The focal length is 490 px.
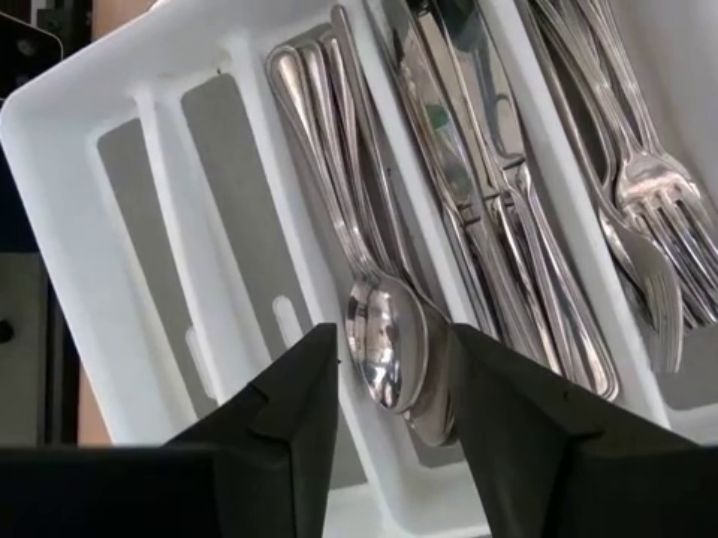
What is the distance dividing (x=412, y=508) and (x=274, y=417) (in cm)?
18.6

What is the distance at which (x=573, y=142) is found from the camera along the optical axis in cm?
20.3

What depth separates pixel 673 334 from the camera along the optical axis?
0.600ft

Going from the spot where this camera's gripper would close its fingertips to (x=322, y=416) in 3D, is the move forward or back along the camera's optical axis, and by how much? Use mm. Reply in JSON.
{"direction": "back", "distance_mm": 27}

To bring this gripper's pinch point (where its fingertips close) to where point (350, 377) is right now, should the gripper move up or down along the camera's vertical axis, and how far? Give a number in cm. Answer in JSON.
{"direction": "down", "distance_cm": 3.0}

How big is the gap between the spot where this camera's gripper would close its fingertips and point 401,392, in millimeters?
99

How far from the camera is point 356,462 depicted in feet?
0.844

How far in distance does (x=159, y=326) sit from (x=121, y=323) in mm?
21

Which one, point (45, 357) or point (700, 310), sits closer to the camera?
point (700, 310)

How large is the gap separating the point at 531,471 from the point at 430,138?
18.0cm

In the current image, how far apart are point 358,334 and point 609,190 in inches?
4.87

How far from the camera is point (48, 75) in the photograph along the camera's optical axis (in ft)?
0.745

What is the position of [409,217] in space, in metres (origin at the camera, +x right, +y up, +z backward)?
(0.023, 0.024, -0.223)

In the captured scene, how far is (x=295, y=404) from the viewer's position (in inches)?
2.68

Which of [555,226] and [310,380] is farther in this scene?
[555,226]

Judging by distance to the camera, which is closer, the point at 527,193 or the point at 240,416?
the point at 240,416

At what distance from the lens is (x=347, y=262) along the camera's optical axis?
236mm

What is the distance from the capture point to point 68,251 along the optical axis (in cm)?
24.6

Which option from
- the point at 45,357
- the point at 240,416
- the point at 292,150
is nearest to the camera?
the point at 240,416

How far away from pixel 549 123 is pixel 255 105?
136 mm

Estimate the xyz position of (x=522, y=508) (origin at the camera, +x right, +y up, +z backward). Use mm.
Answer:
(24, -35, -71)

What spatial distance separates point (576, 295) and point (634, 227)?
0.036 m

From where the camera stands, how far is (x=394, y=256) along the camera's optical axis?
22.5 centimetres

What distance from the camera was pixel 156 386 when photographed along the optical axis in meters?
0.267

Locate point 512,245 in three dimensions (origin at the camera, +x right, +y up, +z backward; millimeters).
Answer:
(68, 10, -218)

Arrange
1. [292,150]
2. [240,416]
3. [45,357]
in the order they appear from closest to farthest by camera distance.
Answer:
[240,416] → [292,150] → [45,357]

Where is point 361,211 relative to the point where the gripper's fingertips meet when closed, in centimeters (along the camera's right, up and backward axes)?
(-0.7, 4.6, -12.1)
